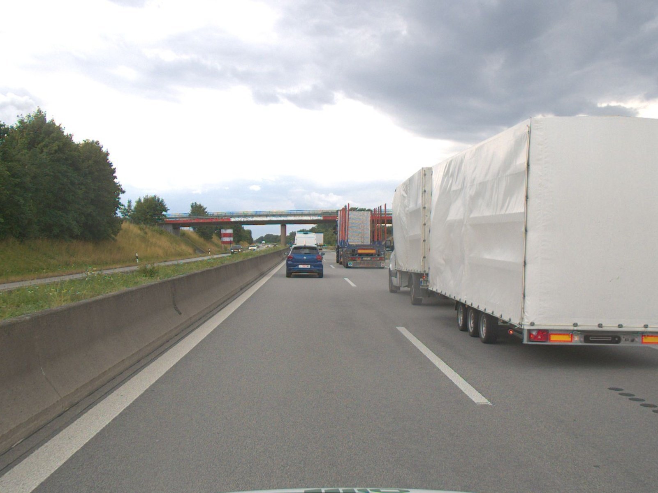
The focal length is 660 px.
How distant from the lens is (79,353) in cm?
689

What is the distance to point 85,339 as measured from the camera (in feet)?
23.4

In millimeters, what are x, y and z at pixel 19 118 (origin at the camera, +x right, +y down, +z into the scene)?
(-26967, -10671, 57533)

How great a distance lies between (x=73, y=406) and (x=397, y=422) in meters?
2.98

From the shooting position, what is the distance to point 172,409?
20.4 feet

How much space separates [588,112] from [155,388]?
5414mm

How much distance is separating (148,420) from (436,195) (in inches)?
395

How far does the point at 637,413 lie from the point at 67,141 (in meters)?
58.5

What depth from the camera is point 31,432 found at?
5.23 m

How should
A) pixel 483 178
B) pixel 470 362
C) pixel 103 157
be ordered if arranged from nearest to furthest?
pixel 470 362 < pixel 483 178 < pixel 103 157

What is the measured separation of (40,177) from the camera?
51.6 metres

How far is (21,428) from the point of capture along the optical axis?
5.03m

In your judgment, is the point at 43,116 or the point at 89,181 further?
the point at 89,181

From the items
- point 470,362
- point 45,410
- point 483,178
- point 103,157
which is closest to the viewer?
point 45,410

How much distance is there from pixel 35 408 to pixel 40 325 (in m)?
0.89

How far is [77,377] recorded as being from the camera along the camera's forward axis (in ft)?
21.2

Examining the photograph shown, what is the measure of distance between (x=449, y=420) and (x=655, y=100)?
13.4 ft

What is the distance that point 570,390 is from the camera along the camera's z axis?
7.15m

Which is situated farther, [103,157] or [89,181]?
[103,157]

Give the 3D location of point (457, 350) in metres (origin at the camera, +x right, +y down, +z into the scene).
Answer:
(1.88, 1.44, 9.69)

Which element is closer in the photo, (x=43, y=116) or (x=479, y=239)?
(x=479, y=239)

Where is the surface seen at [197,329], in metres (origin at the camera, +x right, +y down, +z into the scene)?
(-2.37, 1.42, 11.94)

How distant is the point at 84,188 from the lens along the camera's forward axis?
60.1 meters
